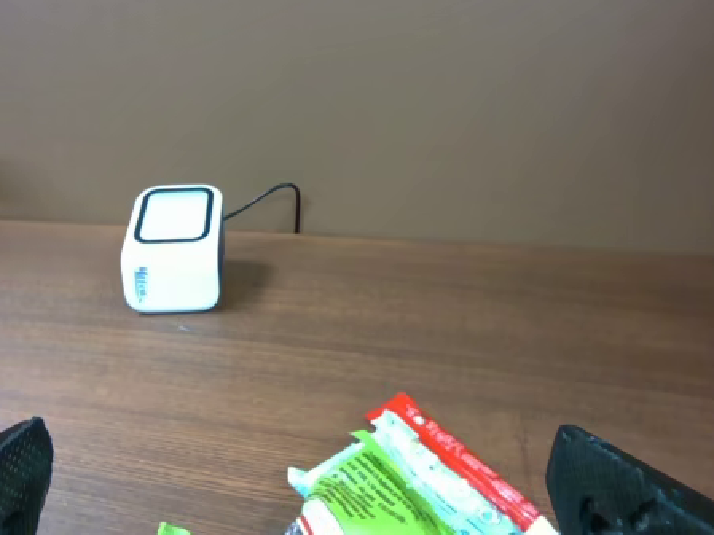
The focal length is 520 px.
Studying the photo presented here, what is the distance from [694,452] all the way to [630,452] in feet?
0.129

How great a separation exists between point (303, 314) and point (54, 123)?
16.19 inches

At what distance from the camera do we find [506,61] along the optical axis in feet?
1.725

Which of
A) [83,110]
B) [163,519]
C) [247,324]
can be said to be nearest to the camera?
[163,519]

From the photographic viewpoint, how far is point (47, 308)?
47.0 centimetres

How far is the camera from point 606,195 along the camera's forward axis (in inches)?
22.98

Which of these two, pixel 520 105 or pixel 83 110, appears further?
pixel 83 110

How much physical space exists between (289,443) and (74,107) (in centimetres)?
49.7

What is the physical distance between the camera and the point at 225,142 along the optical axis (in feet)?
1.941

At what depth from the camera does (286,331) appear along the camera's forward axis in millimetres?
448

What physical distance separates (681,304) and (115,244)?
1.977ft

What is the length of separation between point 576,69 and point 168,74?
427 mm

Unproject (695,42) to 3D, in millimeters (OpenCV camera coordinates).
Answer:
(310, -208, 506)

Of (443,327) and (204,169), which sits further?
(204,169)

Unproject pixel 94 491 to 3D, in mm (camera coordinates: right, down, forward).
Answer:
(-157, 134, 294)

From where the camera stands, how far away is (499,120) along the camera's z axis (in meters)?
0.554

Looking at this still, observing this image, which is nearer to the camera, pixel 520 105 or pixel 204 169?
pixel 520 105

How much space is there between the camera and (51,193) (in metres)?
0.647

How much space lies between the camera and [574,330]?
46.6cm

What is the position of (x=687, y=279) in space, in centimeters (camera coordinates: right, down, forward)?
(32.9, 1.2, 55.5)

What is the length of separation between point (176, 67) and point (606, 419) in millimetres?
526

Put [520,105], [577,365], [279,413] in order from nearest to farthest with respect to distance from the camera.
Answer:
[279,413] → [577,365] → [520,105]

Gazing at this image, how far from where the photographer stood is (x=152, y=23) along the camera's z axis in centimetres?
53.3
